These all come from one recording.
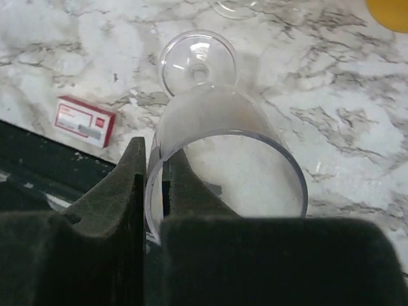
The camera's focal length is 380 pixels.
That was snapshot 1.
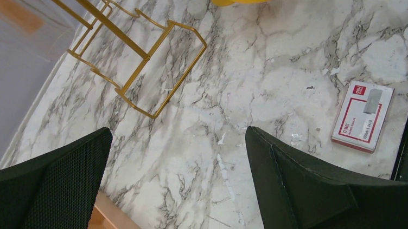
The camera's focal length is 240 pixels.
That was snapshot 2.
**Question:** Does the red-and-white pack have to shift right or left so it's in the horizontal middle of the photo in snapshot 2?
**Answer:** left

